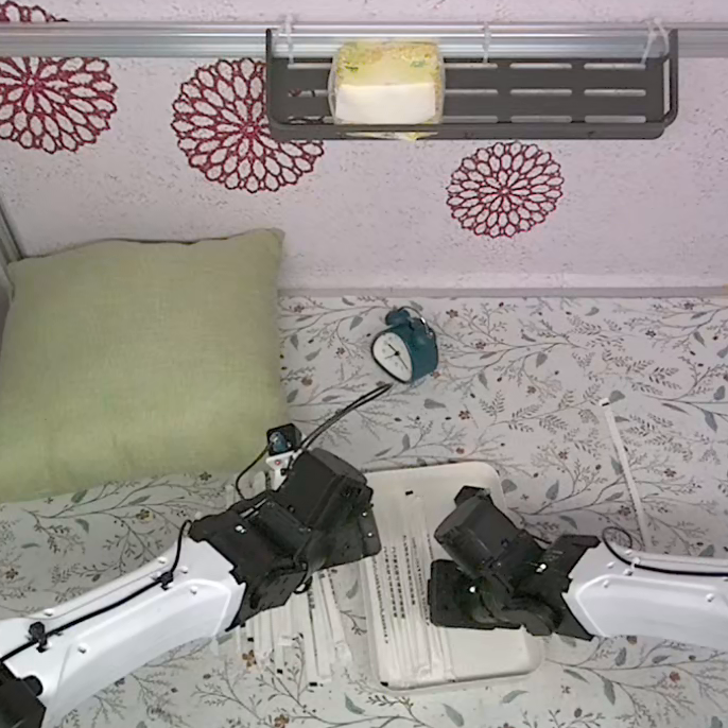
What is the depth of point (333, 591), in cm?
92.7
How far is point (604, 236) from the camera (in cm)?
121.5
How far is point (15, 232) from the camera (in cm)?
118.1
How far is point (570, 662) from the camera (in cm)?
87.8
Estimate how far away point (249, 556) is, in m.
0.607
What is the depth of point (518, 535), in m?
0.722
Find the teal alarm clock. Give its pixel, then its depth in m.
(406, 345), 1.083 m
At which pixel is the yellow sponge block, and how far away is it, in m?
(383, 84), 0.923 m
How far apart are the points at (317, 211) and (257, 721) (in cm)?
69.2
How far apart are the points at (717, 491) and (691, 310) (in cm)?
32.7
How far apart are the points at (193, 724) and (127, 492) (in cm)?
30.9
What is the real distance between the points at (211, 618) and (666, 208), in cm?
92.2
